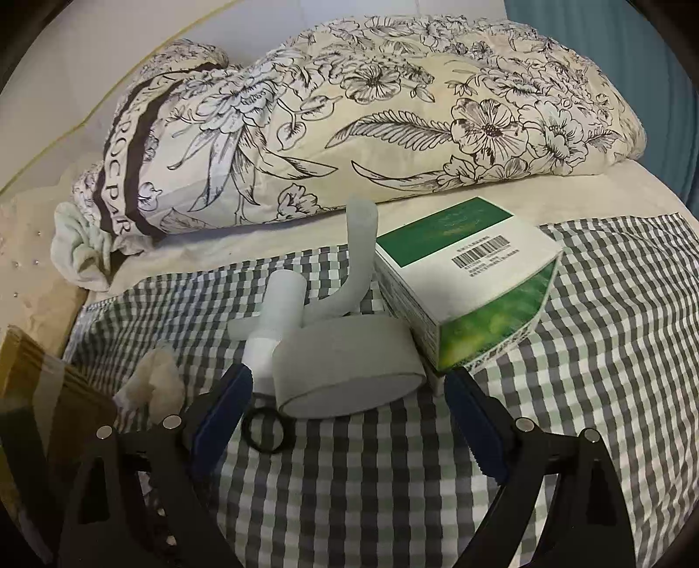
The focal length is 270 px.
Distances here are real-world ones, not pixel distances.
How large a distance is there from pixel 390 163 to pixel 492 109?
0.150 meters

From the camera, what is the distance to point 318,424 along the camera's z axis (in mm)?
163

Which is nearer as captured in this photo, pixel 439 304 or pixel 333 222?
pixel 439 304

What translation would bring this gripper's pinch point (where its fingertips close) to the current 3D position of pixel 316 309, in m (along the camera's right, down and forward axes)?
(-0.026, -0.024, 0.070)

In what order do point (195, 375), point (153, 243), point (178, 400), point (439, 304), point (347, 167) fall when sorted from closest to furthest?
point (439, 304), point (178, 400), point (195, 375), point (347, 167), point (153, 243)

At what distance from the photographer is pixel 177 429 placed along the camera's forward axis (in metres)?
0.065

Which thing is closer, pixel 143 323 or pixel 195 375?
pixel 195 375

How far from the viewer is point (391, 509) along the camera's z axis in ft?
0.386

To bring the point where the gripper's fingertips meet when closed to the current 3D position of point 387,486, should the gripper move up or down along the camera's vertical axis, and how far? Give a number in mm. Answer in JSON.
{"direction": "down", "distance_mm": 77}

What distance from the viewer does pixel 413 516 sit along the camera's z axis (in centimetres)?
11.2

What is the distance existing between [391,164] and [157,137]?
0.306m

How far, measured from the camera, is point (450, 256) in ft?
0.416

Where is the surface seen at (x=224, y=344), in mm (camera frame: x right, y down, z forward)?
(-113, 46, 224)

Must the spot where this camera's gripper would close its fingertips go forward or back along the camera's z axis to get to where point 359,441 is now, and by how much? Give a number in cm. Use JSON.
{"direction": "forward", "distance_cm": 2.1}

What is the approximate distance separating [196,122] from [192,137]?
2.1 cm

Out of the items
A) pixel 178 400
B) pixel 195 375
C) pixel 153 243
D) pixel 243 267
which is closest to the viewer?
pixel 178 400

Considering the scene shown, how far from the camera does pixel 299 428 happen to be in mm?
164

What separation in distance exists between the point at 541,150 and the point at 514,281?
26.2 cm

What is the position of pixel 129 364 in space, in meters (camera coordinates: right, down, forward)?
(-0.272, 0.088, 0.241)

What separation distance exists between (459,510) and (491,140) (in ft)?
1.088

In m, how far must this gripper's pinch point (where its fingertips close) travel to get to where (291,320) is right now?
0.071

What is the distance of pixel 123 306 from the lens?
0.913 feet

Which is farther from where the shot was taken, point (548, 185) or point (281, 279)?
point (548, 185)

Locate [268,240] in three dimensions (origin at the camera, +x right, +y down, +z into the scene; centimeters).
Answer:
(-9.9, -6.4, 31.4)

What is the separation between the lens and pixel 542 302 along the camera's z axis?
5.28 inches

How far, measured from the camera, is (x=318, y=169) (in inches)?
10.12

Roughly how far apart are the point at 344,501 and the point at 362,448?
0.037 meters
